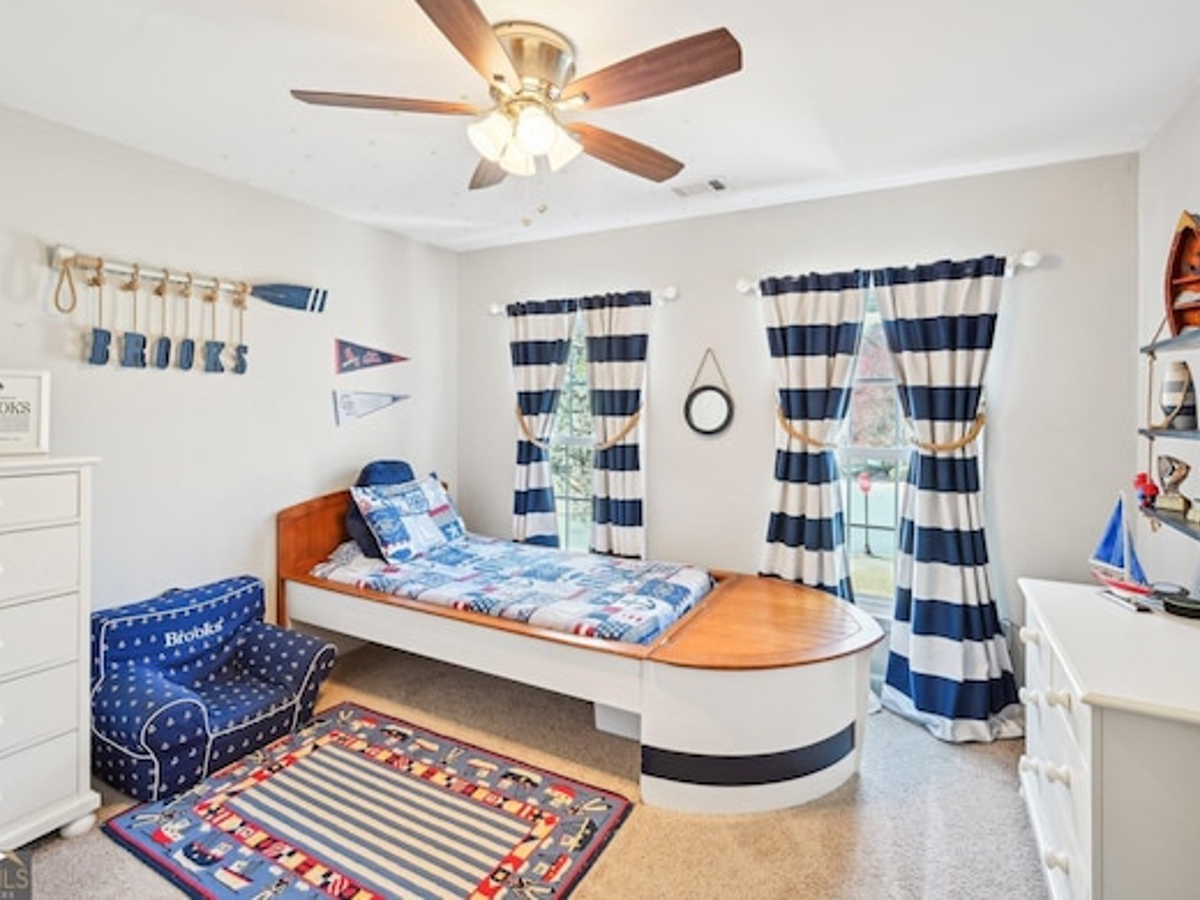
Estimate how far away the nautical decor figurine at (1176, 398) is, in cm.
179.9
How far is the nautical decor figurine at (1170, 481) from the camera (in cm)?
189.2
